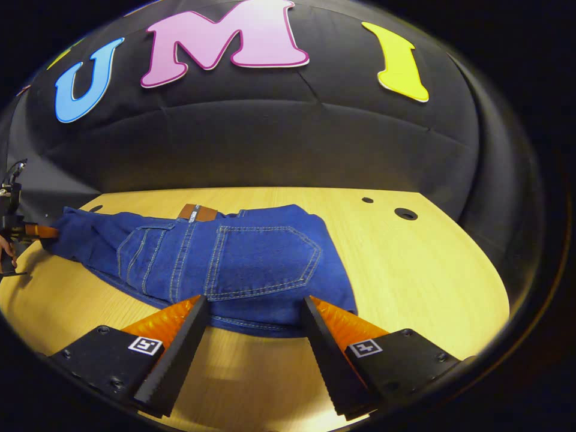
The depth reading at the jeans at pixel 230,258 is 0.20 metres.
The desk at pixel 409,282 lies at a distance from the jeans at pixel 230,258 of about 0.24 metres.
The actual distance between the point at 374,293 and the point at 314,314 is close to 0.12 metres.
